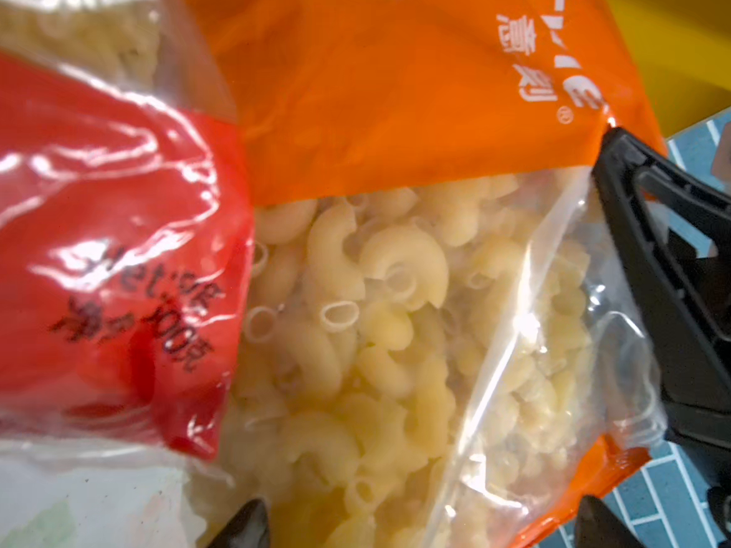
### In the image from the wrist camera, what shift lines the gripper up on the orange pasta bag located at (408, 25)?
A) 0.1 centimeters to the left / 9.2 centimeters up
B) 0.1 centimeters to the left / 9.2 centimeters down
A

### Forward gap along the gripper's axis between gripper tips and the orange pasta bag located at (408, 25)?
A) 2.6 centimeters
B) 0.7 centimeters
C) 1.3 centimeters
D) 5.0 centimeters
D

